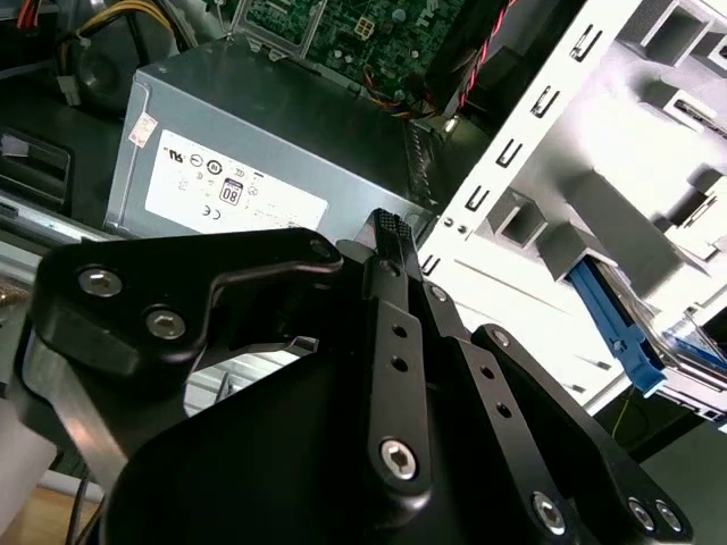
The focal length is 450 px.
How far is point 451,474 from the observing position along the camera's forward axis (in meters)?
0.075

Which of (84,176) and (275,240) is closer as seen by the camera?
(275,240)

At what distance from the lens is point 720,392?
0.270 metres

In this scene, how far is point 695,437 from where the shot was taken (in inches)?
65.60

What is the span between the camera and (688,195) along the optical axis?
0.357 m

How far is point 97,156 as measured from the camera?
11.43 inches

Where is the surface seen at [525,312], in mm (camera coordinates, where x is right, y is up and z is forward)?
(159, -42, 438)

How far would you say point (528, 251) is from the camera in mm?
396

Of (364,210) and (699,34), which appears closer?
(364,210)

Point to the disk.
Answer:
(620,329)

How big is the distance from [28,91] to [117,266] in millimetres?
327

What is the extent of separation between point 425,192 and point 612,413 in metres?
1.805

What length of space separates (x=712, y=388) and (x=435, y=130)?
0.242 metres

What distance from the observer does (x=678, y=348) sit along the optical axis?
28.9 cm

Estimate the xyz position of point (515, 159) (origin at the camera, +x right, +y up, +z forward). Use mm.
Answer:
(61, 44, 178)

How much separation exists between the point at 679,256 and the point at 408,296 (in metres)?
0.197

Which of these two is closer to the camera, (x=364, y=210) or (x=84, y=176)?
(x=364, y=210)

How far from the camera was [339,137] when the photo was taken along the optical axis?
22.7cm
